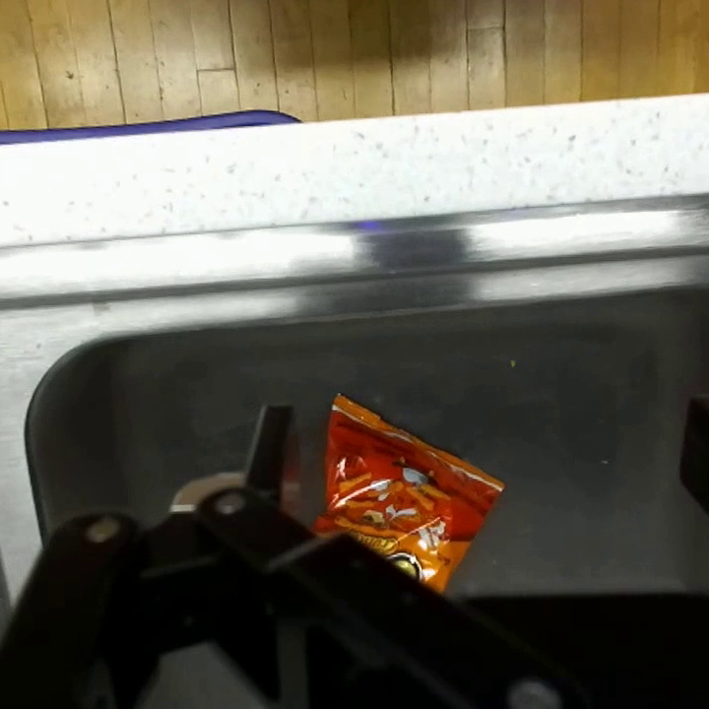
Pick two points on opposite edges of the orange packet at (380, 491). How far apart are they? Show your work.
Actual size ≈ 10.8 cm
Edges: (324, 461), (471, 539)
Size in pixels = √((471 − 324)² + (539 − 461)²) = 166 px
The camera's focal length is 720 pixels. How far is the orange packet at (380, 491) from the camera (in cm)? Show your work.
Depth = focal length × actual size / size in pixels = 720 × 10.8 / 166 = 46.8 cm
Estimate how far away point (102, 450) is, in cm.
39.7
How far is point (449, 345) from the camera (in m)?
0.44
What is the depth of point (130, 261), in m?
0.29
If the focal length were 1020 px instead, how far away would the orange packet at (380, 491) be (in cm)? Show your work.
Depth = focal length × actual size / size in pixels = 1020 × 10.8 / 166 = 66.4 cm
